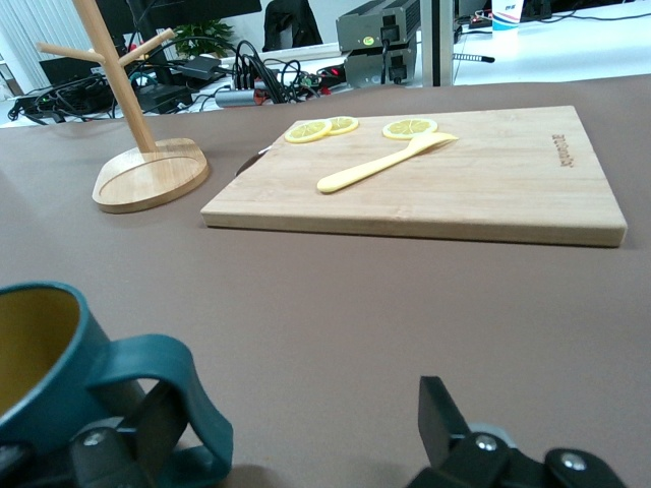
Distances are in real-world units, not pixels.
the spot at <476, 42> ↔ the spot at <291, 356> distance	917 mm
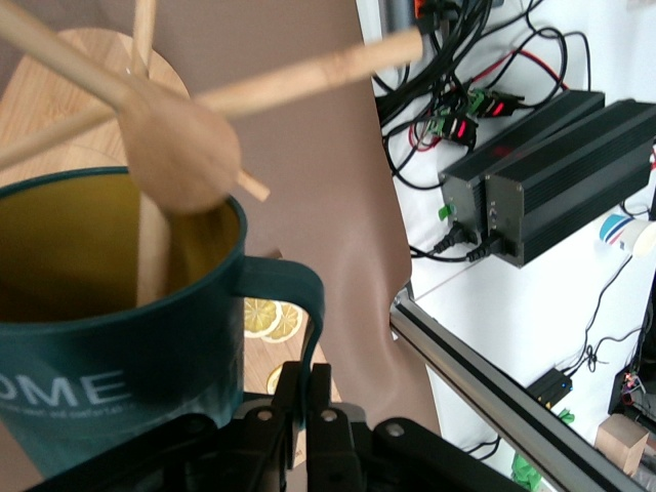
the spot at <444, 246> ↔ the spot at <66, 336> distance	506 mm
